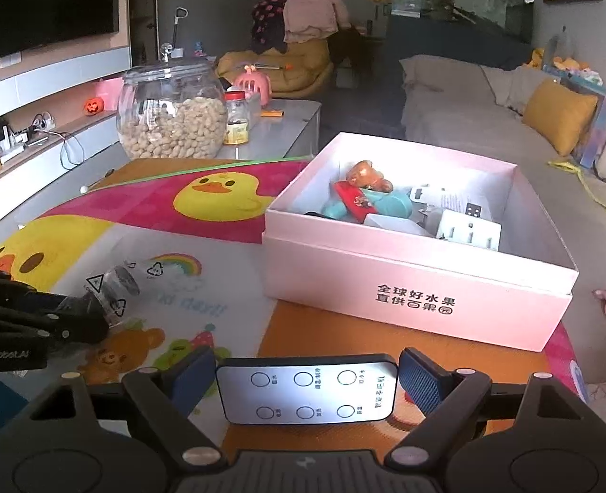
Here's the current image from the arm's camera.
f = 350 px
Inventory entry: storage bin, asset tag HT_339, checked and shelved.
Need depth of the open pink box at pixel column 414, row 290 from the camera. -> 20.1 centimetres.
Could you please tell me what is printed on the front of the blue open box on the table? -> The open box is actually pink, and it has Chinese characters printed on its front.
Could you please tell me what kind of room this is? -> A living room
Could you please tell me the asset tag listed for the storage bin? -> The asset tag listed for the storage bin is HT_339.
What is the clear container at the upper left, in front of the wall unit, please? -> A glass jar full of nuts
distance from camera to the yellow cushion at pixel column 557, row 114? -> 98.8 centimetres.
